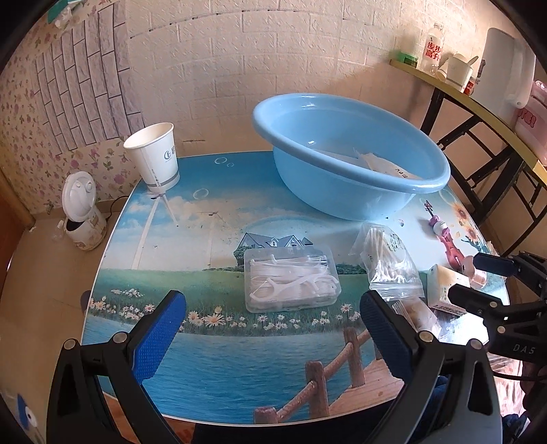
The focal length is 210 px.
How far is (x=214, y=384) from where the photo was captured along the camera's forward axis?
0.428ft

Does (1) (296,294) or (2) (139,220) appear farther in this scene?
(2) (139,220)

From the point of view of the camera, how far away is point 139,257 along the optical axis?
7.95 inches

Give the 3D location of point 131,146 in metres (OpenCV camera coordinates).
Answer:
(-0.187, -0.112, 0.216)

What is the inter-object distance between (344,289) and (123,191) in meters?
1.11

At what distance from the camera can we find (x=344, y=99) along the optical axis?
0.29m

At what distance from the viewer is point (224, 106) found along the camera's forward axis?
615mm

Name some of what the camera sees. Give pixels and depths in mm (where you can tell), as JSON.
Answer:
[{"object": "picture-printed table", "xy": [205, 342], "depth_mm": 153}, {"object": "white tub", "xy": [460, 73]}, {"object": "clear bottle", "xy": [433, 48]}, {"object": "white rice cooker", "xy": [84, 213]}, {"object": "shelf", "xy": [479, 99]}, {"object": "paper cup", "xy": [156, 158], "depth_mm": 226}]

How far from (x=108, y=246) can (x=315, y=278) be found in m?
0.25

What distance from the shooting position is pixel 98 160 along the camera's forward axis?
2.288 ft

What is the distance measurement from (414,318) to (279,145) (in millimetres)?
187

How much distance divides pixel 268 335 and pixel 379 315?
10.5cm

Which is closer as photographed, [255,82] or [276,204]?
[276,204]

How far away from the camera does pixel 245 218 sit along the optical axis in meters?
0.24

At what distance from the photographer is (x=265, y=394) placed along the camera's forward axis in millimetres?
127

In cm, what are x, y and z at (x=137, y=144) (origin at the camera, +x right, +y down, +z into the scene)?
(-18.8, -12.0, 22.9)

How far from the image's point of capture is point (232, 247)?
0.21m

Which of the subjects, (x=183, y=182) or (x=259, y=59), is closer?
(x=183, y=182)
